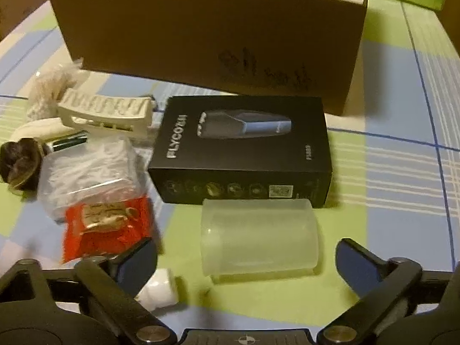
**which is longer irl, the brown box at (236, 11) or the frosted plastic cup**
brown box

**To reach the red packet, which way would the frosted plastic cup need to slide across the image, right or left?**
left

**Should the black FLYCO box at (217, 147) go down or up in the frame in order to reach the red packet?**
down

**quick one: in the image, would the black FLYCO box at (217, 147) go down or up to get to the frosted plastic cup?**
down

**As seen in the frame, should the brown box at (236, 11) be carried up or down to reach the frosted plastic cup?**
down

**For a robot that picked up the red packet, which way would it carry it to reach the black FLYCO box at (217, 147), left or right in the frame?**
right

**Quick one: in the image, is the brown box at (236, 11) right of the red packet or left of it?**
right

